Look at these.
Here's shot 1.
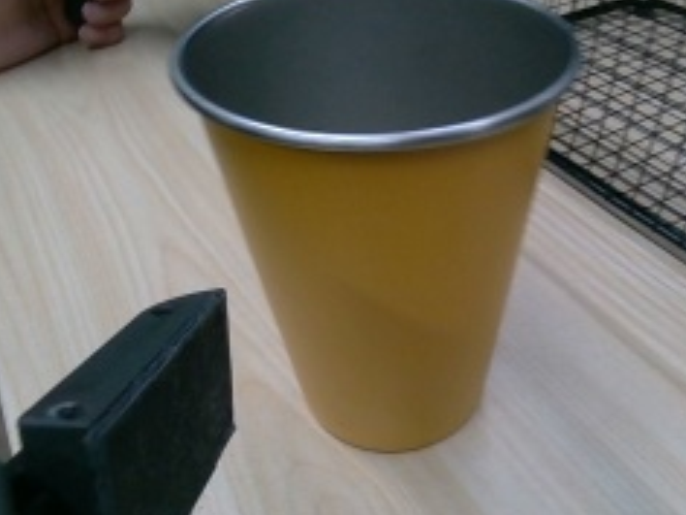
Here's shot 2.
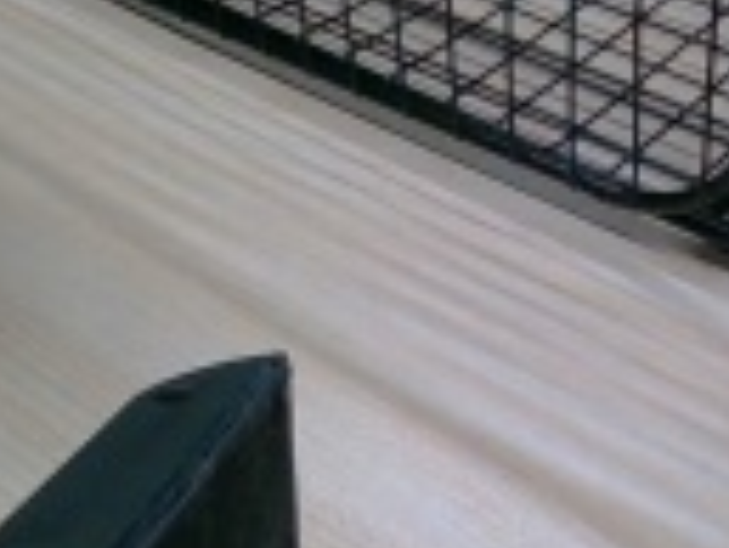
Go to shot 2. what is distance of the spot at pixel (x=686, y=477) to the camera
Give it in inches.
The spot at pixel (x=686, y=477) appears at a camera distance of 6.8 inches.
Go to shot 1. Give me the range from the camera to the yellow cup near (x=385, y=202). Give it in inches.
The depth of the yellow cup near (x=385, y=202) is 4.5 inches.
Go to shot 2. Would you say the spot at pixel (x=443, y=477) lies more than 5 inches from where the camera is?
yep
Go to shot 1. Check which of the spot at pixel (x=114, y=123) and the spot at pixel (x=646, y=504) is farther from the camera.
From the camera's viewpoint, the farther of the spot at pixel (x=114, y=123) and the spot at pixel (x=646, y=504) is the spot at pixel (x=114, y=123).
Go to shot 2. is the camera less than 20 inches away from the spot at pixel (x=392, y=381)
yep
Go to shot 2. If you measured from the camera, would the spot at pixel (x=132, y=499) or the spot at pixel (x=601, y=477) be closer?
Comparing the spot at pixel (x=132, y=499) with the spot at pixel (x=601, y=477), the nearer to the camera is the spot at pixel (x=132, y=499).
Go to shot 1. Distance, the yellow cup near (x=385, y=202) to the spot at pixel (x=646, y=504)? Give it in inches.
From the yellow cup near (x=385, y=202) to the spot at pixel (x=646, y=504) it is 4.8 inches.
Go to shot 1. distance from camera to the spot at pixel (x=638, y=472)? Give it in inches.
The spot at pixel (x=638, y=472) sits 6.8 inches from the camera.
